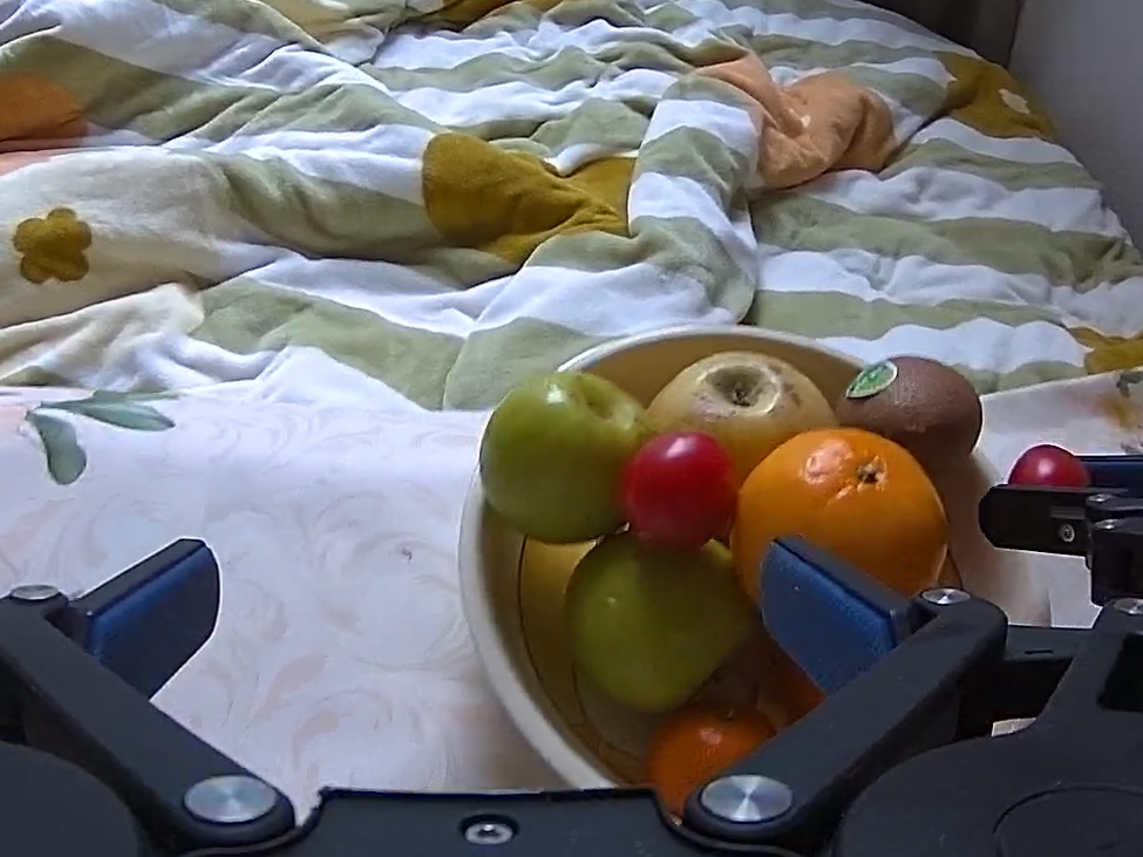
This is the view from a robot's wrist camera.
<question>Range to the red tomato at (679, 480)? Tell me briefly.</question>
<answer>Somewhere near 207 millimetres.</answer>
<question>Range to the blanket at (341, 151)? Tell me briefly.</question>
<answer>Somewhere near 661 millimetres.</answer>
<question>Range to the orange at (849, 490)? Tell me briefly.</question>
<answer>Somewhere near 190 millimetres.</answer>
